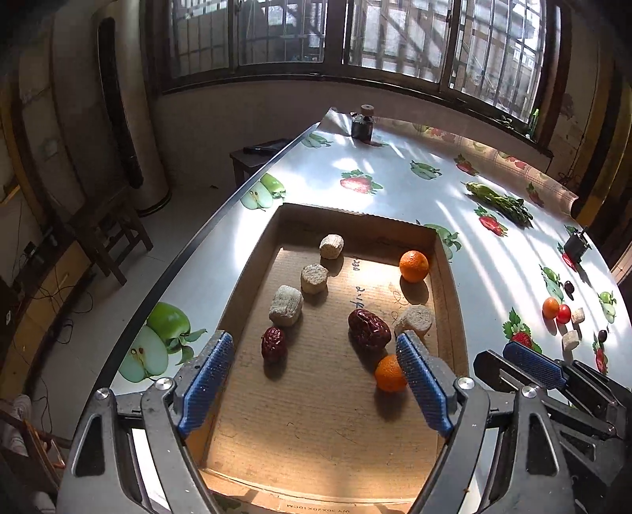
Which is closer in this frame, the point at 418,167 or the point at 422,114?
the point at 418,167

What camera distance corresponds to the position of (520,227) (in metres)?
0.37

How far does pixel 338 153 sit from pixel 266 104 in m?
0.99

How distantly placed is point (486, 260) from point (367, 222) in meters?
0.20

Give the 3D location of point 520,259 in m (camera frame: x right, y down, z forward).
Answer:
(0.355, -0.012, 0.308)

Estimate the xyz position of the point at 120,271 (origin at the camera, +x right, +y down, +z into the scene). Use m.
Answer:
(-1.131, 0.030, 1.076)

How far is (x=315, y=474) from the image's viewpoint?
0.448 feet

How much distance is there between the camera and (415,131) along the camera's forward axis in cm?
56.9

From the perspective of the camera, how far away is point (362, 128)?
543 millimetres

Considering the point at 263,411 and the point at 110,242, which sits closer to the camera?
the point at 263,411

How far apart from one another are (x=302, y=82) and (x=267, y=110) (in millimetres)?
271

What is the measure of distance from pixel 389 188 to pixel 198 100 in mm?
1506

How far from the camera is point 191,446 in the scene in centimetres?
12.6

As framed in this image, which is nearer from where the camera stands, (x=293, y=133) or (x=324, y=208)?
(x=324, y=208)

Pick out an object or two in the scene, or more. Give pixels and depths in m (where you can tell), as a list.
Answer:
- small dark box [576, 245]
- shallow cardboard tray [448, 293]: 0.225 m

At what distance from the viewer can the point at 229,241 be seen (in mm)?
276

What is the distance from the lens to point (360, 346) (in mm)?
212

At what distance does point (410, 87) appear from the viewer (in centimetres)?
97.6
